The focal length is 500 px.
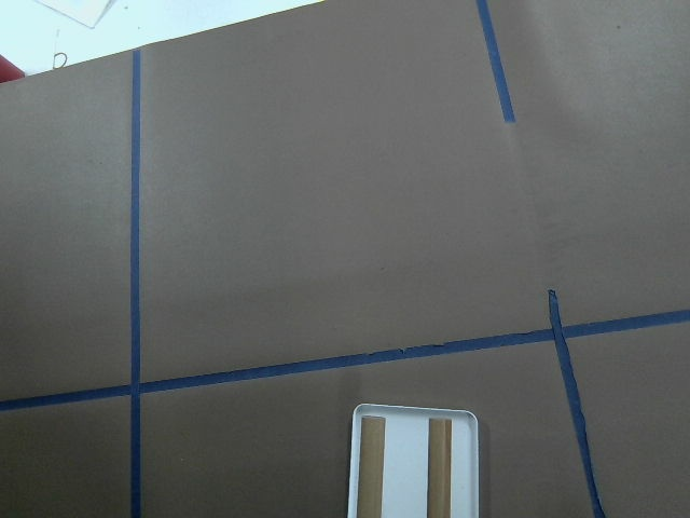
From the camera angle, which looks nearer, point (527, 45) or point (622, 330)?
point (622, 330)

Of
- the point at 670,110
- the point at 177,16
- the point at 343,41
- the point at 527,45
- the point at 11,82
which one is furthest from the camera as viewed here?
the point at 177,16

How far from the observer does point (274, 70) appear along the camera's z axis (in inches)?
21.86

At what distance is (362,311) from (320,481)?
0.153 m

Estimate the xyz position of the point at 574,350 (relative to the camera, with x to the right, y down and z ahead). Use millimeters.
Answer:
(193, 75, 423)

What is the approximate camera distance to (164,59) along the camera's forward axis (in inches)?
23.20

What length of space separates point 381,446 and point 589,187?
0.976 feet

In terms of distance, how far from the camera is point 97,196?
0.559 meters

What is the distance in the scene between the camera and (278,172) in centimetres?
52.2

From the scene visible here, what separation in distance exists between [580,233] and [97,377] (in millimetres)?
483

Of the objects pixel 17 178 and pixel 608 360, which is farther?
pixel 17 178

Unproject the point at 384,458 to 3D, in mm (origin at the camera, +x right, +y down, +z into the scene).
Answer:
(33, 168, 430)

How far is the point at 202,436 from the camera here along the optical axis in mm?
467

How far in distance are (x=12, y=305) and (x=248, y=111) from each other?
33.3 cm

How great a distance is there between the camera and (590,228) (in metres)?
0.447

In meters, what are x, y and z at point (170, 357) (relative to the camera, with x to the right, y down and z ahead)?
(-0.172, 0.094, 0.494)

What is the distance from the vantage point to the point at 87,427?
49.2 centimetres

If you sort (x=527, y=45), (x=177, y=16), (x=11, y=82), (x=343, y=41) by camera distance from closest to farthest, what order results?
(x=527, y=45) < (x=343, y=41) < (x=11, y=82) < (x=177, y=16)

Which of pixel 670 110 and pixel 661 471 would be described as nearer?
pixel 661 471

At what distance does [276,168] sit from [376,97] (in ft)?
0.420

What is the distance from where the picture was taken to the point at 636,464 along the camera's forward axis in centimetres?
39.3

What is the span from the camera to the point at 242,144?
54.0 cm

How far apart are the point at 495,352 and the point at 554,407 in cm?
6.4
